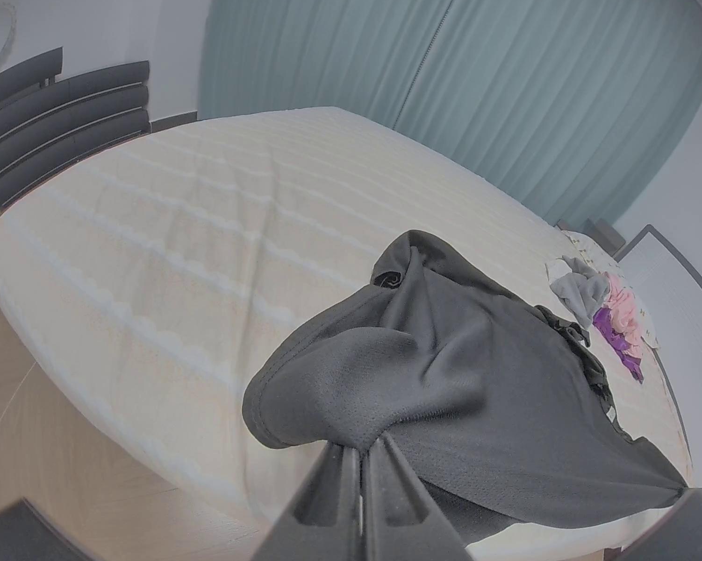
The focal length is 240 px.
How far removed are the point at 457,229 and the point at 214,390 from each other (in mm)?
500

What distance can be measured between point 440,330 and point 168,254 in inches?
11.83

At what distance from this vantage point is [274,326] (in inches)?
8.15

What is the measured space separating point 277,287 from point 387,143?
2.760 ft

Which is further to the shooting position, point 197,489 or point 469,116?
point 469,116

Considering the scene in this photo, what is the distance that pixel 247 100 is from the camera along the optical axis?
5.089 feet

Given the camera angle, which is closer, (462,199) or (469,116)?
(462,199)

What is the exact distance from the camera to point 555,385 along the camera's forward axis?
24.9 cm

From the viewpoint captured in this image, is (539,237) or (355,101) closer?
(539,237)

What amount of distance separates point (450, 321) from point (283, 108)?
6.221ft

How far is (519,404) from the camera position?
0.685 feet

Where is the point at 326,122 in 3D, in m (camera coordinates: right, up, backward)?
(-0.094, 0.588, -0.826)

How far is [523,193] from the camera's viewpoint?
4.475 feet

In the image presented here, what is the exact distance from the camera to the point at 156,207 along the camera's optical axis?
26.0cm

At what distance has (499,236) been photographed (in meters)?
0.573

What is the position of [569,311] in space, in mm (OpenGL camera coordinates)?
(515, -59, -444)

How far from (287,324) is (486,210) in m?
0.731

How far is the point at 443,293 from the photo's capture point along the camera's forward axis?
11.73 inches

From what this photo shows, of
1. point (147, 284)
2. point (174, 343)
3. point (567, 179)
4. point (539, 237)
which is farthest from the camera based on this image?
point (567, 179)

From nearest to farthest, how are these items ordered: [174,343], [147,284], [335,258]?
[174,343]
[147,284]
[335,258]

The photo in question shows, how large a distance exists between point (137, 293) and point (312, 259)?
184 mm

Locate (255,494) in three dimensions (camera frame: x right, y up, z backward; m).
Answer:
(-0.064, -0.136, -0.114)

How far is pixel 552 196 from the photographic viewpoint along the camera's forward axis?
50.88 inches
